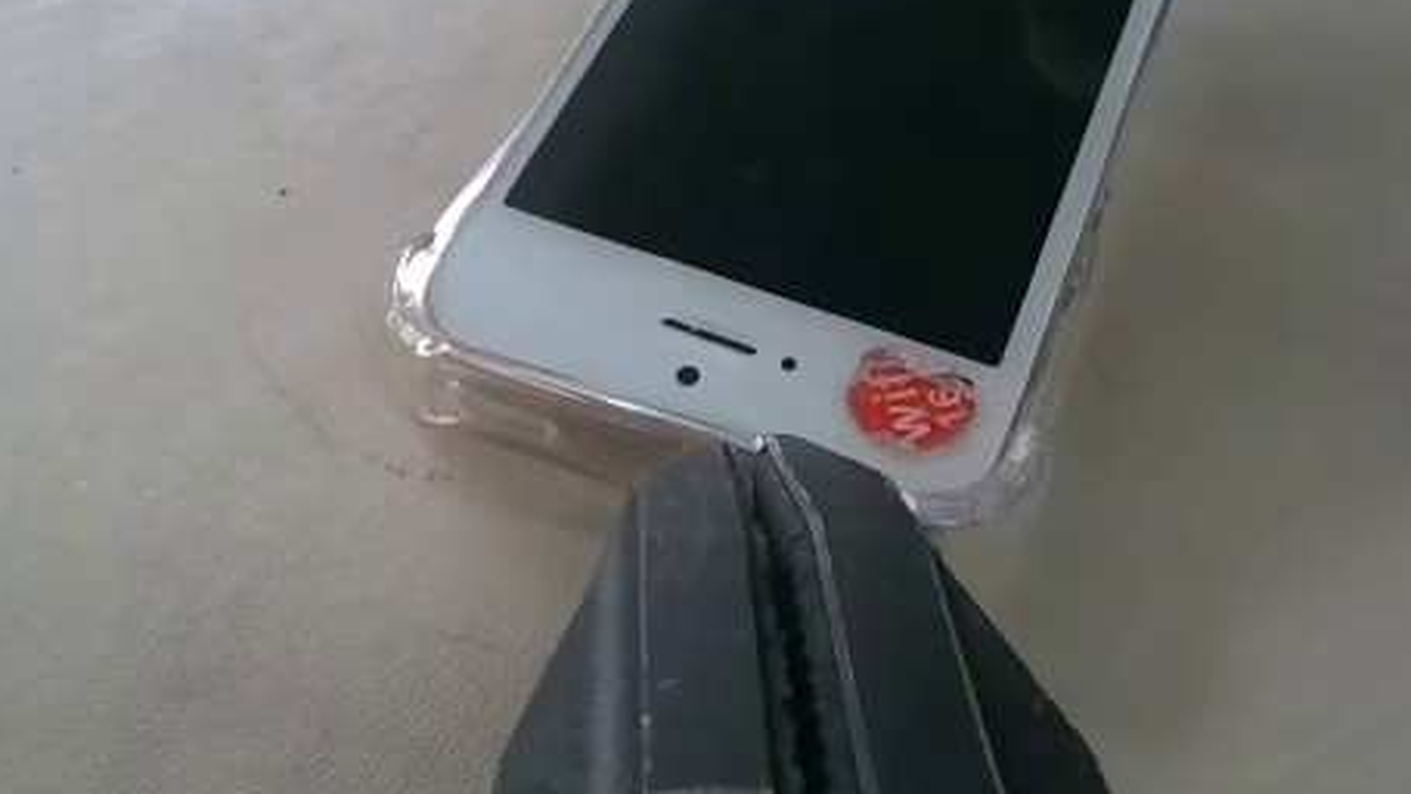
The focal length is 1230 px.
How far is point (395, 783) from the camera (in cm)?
9.4
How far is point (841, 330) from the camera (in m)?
0.114
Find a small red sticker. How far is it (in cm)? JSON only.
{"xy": [910, 404], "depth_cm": 11.1}
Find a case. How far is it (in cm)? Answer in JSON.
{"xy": [454, 370], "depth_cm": 11.7}
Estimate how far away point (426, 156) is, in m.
0.149
